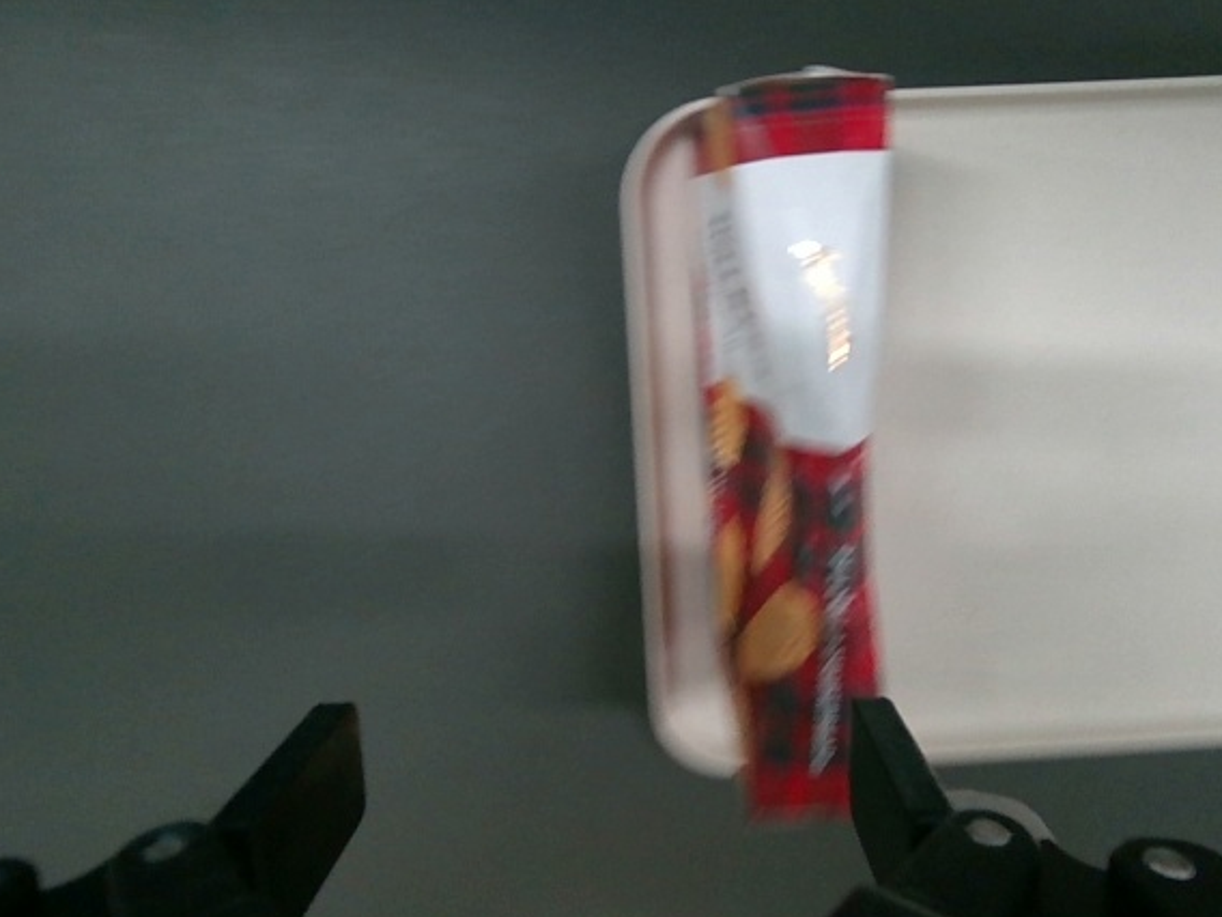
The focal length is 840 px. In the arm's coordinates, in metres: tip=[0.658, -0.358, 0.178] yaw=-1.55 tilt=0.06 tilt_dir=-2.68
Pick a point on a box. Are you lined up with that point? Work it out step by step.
Box: at (794, 453)
Where the gripper would land: (615, 487)
Gap right in the picture ≈ 0.053 m
Gap up in the picture ≈ 0.032 m
Picture right, in the arm's axes = (cos(yaw), sin(yaw)) = (cos(-1.55), sin(-1.55)) = (0.021, -1.000)
Picture up, in the arm's axes = (-sin(yaw), cos(yaw)) = (1.000, 0.021)
Move = gap right * picture right + gap up * picture up = 0.053 * (0.021, -1.000) + 0.032 * (1.000, 0.021) = (0.033, -0.052) m
Target = tip + move = (0.658, -0.358) + (0.033, -0.052) = (0.691, -0.410) m
Length of the move = sqrt(0.033^2 + (-0.052)^2) = 0.062 m
Lined up (within 0.02 m)? 0.062 >= 0.02, so no
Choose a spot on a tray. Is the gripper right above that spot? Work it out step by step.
Tray: at (1104, 407)
Where the gripper would land: (615, 487)
Gap right in the picture ≈ 0.189 m
Gap up in the picture ≈ 0.028 m
Picture right, in the arm's axes = (cos(yaw), sin(yaw)) = (cos(-1.55), sin(-1.55)) = (0.021, -1.000)
Picture up, in the arm's axes = (-sin(yaw), cos(yaw)) = (1.000, 0.021)
Move = gap right * picture right + gap up * picture up = 0.189 * (0.021, -1.000) + 0.028 * (1.000, 0.021) = (0.032, -0.188) m
Target = tip + move = (0.658, -0.358) + (0.032, -0.188) = (0.690, -0.546) m
Length of the move = sqrt(0.032^2 + (-0.188)^2) = 0.191 m
Lined up (within 0.02 m)? 0.191 >= 0.02, so no
